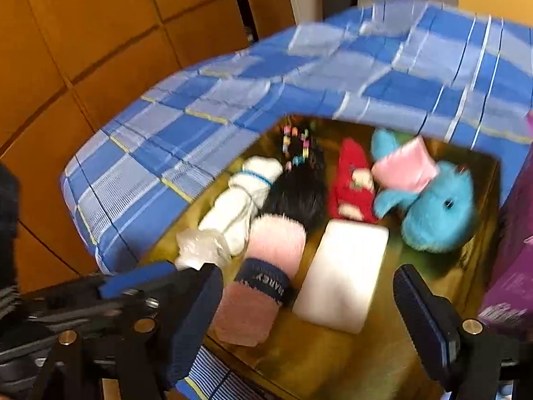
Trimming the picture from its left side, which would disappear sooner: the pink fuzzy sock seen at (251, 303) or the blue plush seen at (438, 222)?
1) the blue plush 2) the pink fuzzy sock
2
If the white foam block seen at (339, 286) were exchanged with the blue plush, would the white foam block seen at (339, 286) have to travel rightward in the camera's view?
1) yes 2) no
1
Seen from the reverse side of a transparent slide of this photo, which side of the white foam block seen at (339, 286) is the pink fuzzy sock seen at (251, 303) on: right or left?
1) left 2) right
2
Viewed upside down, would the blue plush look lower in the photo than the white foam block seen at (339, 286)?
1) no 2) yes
2
